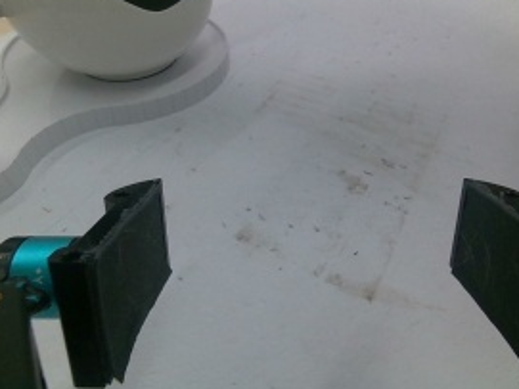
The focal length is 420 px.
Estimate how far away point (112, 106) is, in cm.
27.0
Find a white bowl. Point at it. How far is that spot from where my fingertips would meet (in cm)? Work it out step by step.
Where the fingertips would meet: pixel (309, 228), depth ≈ 11.4 cm
White bowl: pixel (113, 41), depth ≈ 24.8 cm
Forward = object depth - fingertip depth = 24.8 - 11.4 = 13.4 cm
Right of the fingertips ≈ -10.5 cm
Down from the fingertips ≈ -10.3 cm
Distance = sqrt(forward^2 + right^2 + down^2) = sqrt(13.4^2 + (-10.5)^2 + (-10.3)^2) = 19.9 cm
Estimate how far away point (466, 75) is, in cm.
34.5
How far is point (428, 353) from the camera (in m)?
0.18
